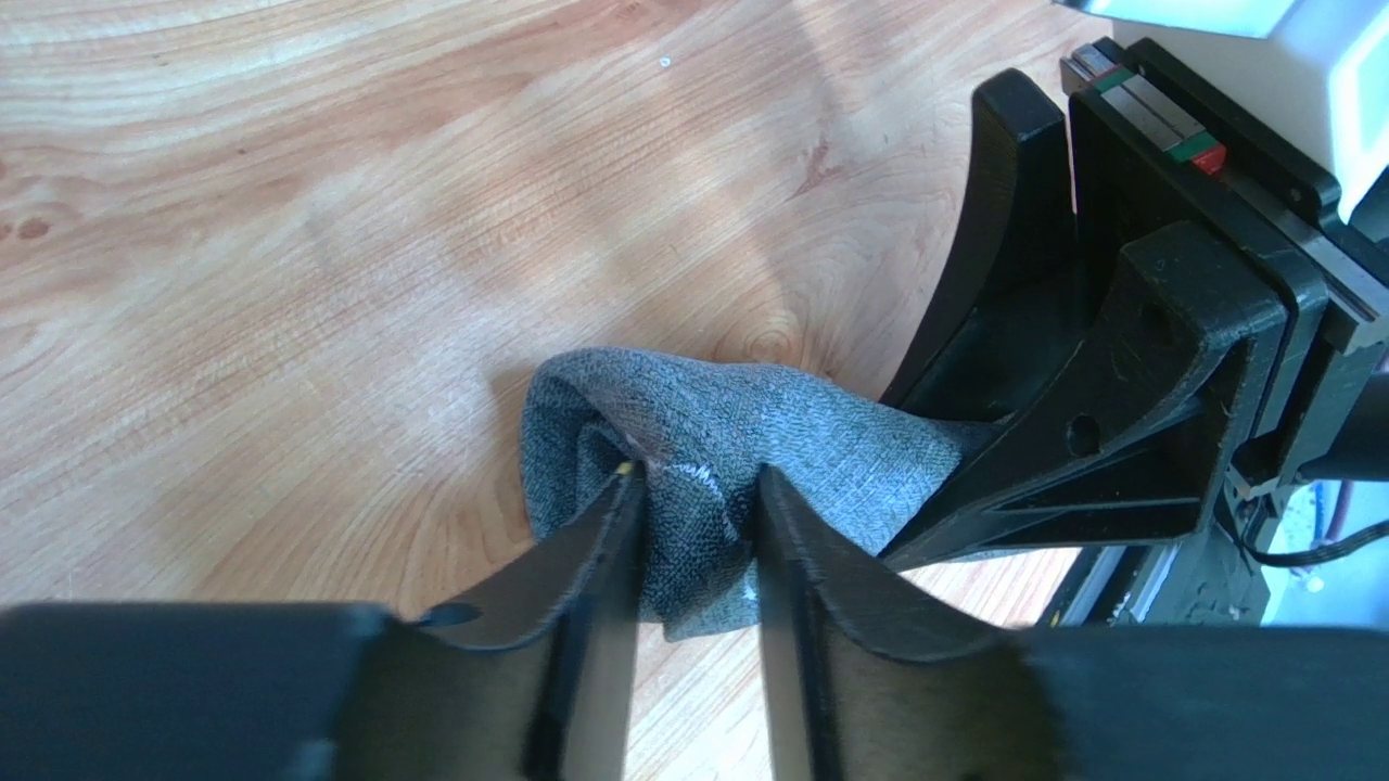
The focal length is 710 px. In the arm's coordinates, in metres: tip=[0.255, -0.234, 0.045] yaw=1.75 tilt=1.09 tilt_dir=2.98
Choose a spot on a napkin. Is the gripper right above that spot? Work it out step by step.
Napkin: pixel (735, 439)
Spot straight below the gripper: (701, 486)
Offset right in the picture ~ 0.002 m
Offset up in the picture ~ 0.009 m
Picture right, in the arm's axes = (cos(yaw), sin(yaw)) = (cos(1.75), sin(1.75)) = (-0.178, 0.984)
Picture up, in the arm's axes = (-sin(yaw), cos(yaw)) = (-0.984, -0.178)
Move = offset right * picture right + offset up * picture up = 0.002 * (-0.178, 0.984) + 0.009 * (-0.984, -0.178) = (-0.009, 0.000) m
Goal = tip + move = (0.255, -0.234) + (-0.009, 0.000) = (0.246, -0.234) m
Distance to move = sqrt((-0.009)**2 + 0.000**2) = 0.009 m
Lined up (within 0.02 m)? 0.009 < 0.02, so yes
